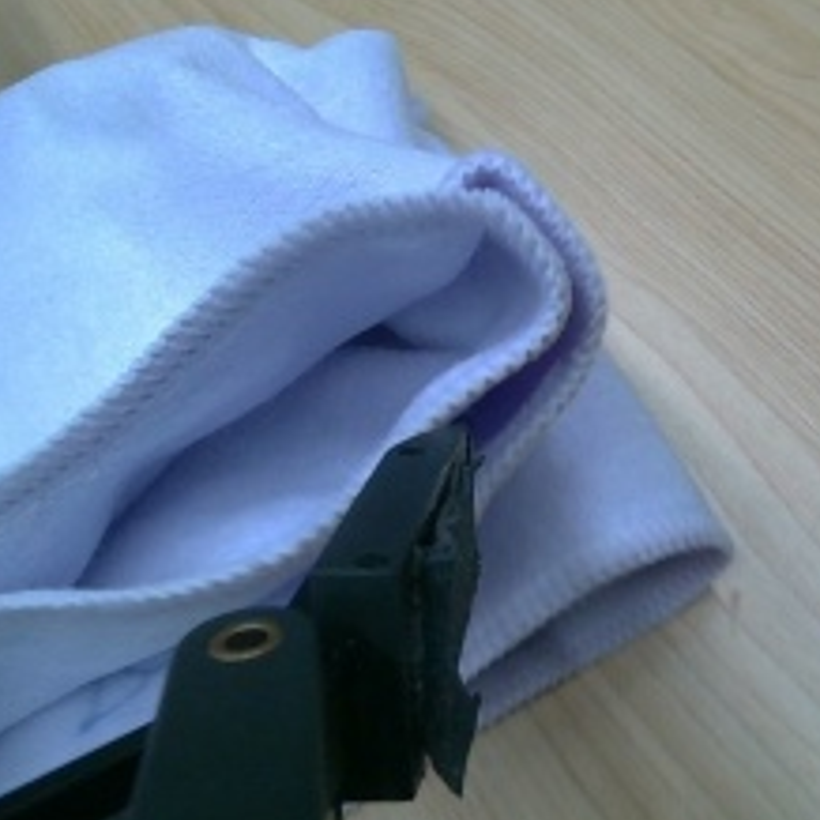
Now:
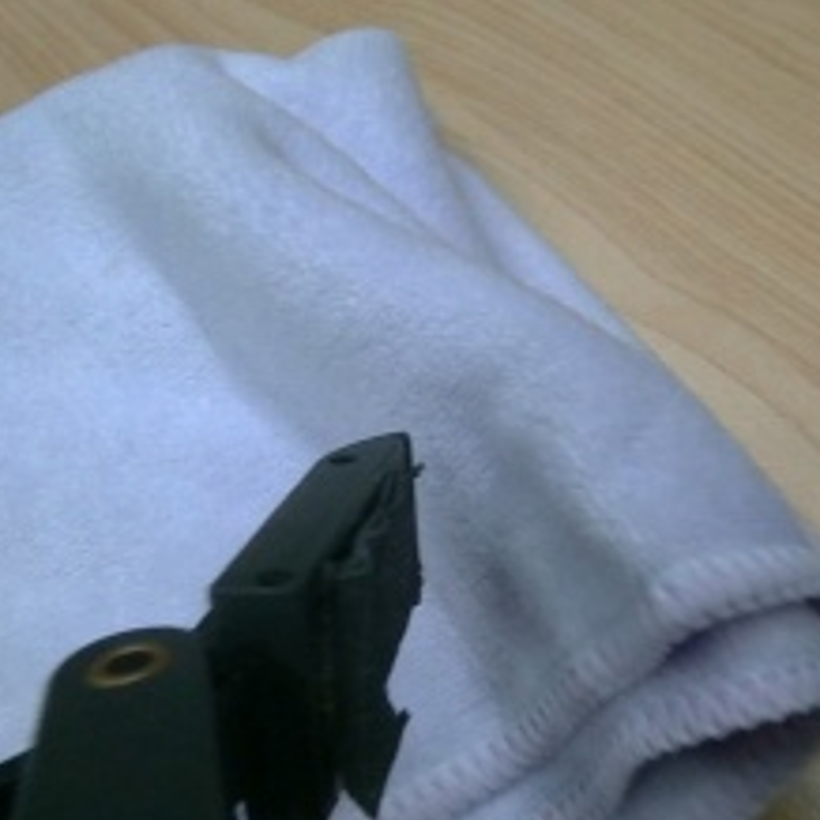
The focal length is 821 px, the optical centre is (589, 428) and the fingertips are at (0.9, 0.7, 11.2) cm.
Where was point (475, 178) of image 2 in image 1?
[450, 156]
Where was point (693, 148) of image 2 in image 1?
[642, 146]
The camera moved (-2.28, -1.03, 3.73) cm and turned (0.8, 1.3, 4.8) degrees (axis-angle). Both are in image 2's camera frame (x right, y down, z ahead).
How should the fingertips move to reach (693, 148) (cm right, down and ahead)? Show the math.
In image 1: (642, 146)
Lens distortion: small
Without the rotation = (642, 146) rotated by (-0.8, -1.3, -4.8) degrees = (600, 156)
Shift in x = 600 − 693 = -93 px
Pixels from centre = 600 − 589 = 11 px
Depth = (focal length × move right − pixels from centre × move ahead) ÷ shift = (821 × (-2.28) − 11 × 3.73) ÷ (-93) = (-1871.88 − 41.03) ÷ (-93) = -1912.91 ÷ (-93) = 20.6 cm
Right of the camera = (x − centre x) × depth ÷ focal length = (693 − 589) × 20.6 ÷ 821 = 2.6 cm
Down from the camera = (y − centre y) × depth ÷ focal length = (148 − 428) × 20.6 ÷ 821 = -7.0 cm
From the fingertips = (right, down, depth) − fingertips = (2.6, -7.0, 20.6) − (0.9, 0.7, 11.2) = (1.7, -7.7, 9.4) cm
Would the fingertips close on that exact spot? no
